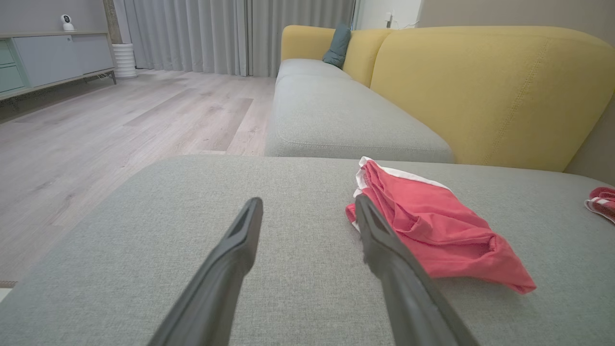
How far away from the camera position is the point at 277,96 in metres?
1.082

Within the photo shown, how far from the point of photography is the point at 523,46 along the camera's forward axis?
0.554m

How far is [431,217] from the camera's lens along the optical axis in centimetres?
22.3

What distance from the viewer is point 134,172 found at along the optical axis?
1.038m

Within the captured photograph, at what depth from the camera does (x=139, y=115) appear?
65.91 inches

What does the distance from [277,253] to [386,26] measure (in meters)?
2.476

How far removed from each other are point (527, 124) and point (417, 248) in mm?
633

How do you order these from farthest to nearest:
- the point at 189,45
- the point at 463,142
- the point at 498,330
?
1. the point at 189,45
2. the point at 463,142
3. the point at 498,330

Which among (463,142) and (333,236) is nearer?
(333,236)

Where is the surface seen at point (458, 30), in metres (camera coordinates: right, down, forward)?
(0.552, -0.564, 0.832)

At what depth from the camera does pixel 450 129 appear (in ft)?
2.515

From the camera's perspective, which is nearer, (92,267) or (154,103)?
(92,267)

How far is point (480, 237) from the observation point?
0.211 m

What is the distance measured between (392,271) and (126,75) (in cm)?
358.3

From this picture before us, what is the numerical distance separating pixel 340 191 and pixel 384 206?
0.393ft

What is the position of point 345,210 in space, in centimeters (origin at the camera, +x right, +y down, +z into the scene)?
(4.7, 3.4, 29.6)

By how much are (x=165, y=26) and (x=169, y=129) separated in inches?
102.41

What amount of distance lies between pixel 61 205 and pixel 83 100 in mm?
1629

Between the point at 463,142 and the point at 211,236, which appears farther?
the point at 463,142

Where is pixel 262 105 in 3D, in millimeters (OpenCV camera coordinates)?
(-415, -717, 2136)

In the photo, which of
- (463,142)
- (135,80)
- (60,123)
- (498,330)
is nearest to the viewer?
(498,330)

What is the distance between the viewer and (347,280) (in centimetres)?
23.1

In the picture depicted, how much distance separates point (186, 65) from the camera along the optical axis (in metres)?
3.353
